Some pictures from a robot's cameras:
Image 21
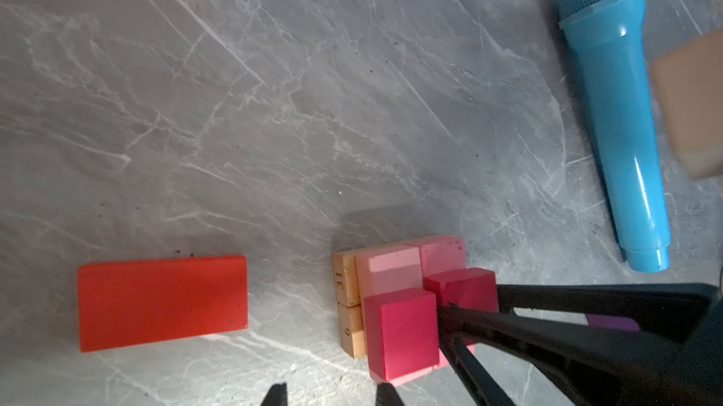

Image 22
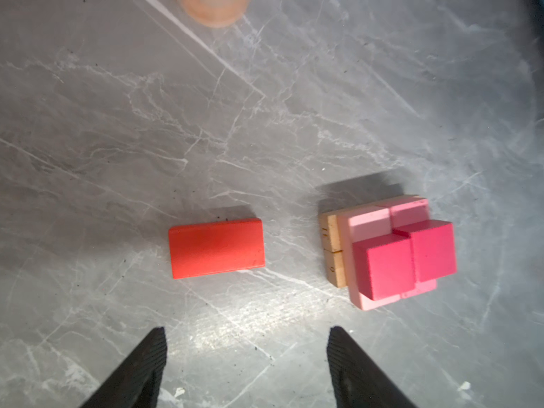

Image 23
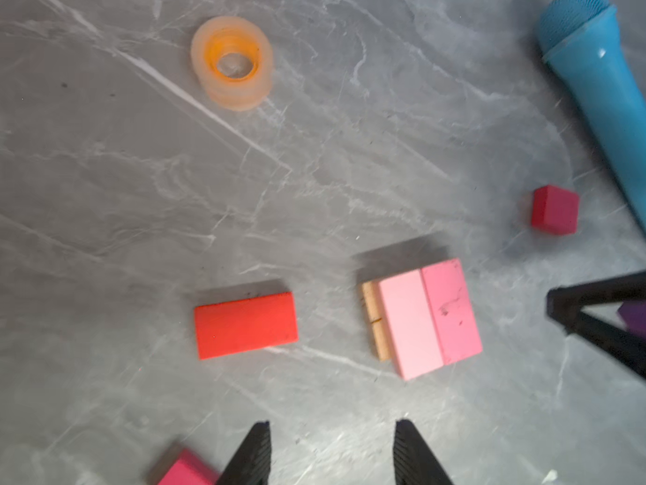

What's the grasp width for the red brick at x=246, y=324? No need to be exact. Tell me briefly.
30 mm, roughly.
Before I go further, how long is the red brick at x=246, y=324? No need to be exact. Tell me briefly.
Somewhere around 60 mm.
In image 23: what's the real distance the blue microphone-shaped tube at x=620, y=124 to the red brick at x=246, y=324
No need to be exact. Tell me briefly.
Just about 320 mm.
